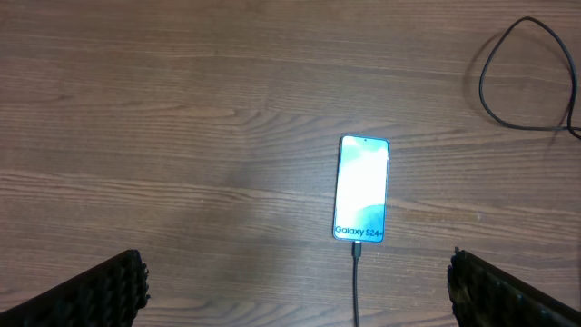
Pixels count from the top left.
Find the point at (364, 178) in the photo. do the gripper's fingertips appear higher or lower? lower
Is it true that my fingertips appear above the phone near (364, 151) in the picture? no
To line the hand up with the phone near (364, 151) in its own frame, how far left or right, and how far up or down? right by 11.2 cm, down by 11.0 cm
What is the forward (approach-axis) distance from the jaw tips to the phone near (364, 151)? 34.6 cm
